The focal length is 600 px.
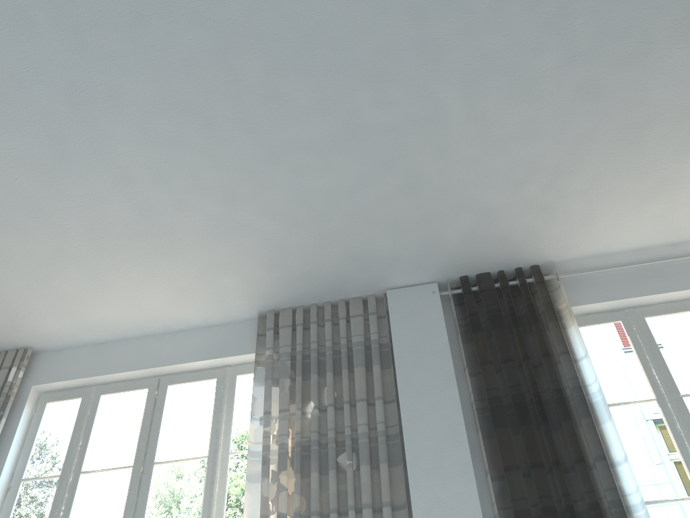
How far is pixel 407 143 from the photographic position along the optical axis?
3428 millimetres

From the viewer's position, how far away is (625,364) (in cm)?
389

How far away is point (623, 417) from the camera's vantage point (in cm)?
366

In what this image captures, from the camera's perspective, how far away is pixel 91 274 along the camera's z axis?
4.13m

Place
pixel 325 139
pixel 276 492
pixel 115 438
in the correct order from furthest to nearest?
pixel 115 438 → pixel 276 492 → pixel 325 139

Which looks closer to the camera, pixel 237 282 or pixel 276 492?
pixel 276 492

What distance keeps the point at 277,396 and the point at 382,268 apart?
1.14 metres

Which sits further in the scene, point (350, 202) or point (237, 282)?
point (237, 282)

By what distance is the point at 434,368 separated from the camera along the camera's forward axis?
387 cm

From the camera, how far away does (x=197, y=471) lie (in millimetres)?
3958

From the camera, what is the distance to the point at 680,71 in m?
3.16

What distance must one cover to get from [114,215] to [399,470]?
234 centimetres

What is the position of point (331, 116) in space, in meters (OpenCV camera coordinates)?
(-0.08, -0.82, 3.27)

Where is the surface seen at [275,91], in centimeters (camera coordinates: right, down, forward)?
(-36, -92, 314)

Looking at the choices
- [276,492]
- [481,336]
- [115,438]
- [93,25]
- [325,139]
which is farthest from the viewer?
[115,438]

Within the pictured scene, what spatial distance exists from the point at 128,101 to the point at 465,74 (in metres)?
1.78

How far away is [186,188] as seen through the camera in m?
3.60

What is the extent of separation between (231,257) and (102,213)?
2.81ft

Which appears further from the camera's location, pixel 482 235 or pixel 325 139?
pixel 482 235

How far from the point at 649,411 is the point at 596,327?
661 millimetres

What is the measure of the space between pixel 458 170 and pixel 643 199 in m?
1.27

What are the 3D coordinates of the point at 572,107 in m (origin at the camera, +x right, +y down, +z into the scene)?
(1.26, -0.88, 3.30)

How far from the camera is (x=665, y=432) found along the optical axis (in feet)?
11.7
